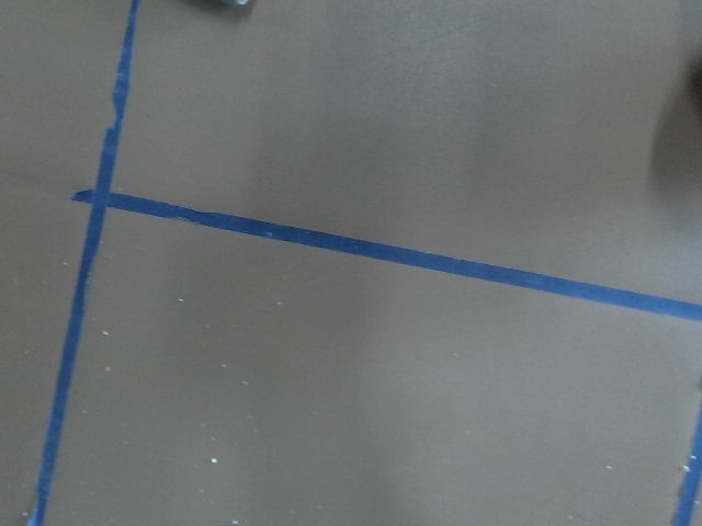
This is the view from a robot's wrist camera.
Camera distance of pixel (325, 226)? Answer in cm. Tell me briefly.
Pixel (325, 226) sits 32.1 cm from the camera.
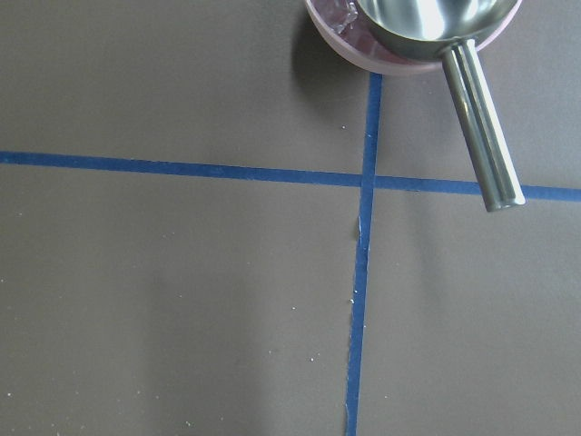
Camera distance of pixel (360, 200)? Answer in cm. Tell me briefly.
Pixel (360, 200) sits 33.3 cm from the camera.
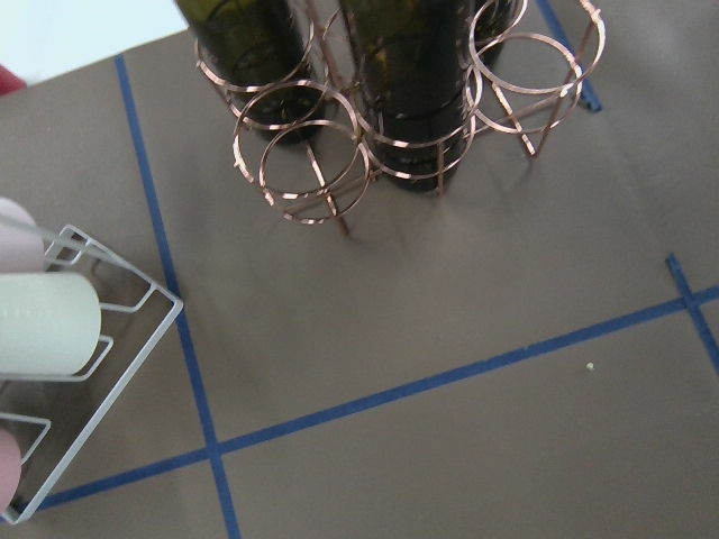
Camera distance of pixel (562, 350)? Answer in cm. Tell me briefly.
Pixel (562, 350) sits 41.2 cm from the camera.
